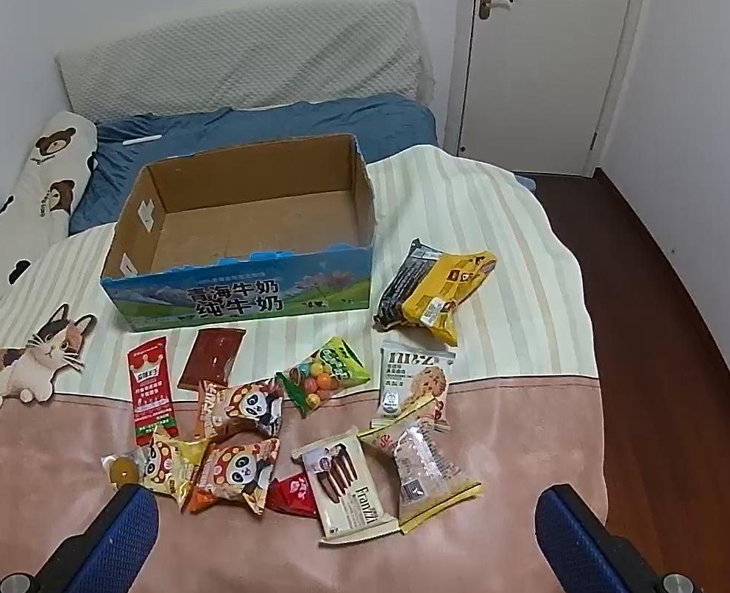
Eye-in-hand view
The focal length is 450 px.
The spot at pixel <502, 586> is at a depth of 383 millimetres.
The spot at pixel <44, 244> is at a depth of 1329 millimetres.
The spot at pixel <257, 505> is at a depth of 417 millimetres.
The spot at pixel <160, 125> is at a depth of 1896 millimetres.
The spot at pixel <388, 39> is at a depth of 1651 millimetres.
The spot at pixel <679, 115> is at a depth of 1730 millimetres.
